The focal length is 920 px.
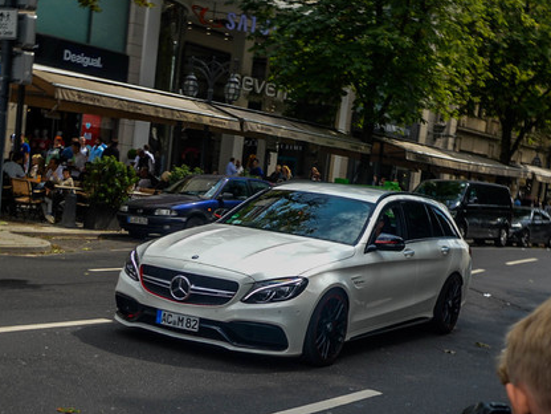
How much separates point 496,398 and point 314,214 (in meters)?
2.46

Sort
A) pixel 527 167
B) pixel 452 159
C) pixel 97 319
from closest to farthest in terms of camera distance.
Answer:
pixel 97 319, pixel 452 159, pixel 527 167

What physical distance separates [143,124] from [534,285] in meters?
15.6

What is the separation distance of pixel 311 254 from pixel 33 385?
2.85 metres

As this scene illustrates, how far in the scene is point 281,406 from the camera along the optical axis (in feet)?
21.1

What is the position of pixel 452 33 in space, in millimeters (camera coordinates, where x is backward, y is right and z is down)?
(-27685, 5239, -5133)

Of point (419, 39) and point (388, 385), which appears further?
point (419, 39)

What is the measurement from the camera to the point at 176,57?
31.4m

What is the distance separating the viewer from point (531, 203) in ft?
150

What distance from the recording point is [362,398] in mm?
7031

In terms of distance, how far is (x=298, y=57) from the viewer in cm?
2989

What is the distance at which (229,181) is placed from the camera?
1869cm

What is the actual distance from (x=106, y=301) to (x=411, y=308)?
10.6 feet

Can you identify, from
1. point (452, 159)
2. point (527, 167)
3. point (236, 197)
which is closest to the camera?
point (236, 197)

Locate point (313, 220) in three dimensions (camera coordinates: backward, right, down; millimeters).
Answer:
(-8974, 366, 135)

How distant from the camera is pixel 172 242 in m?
8.28

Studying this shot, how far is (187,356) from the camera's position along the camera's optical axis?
7.65 meters

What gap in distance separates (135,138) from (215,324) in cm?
2243

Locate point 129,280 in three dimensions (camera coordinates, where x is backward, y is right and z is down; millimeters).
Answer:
(-8019, -1287, 647)

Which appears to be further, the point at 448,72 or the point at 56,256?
the point at 448,72

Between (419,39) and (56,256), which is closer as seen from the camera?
(56,256)

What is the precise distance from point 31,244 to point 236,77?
16170 millimetres

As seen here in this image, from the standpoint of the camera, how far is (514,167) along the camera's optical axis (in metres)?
45.3
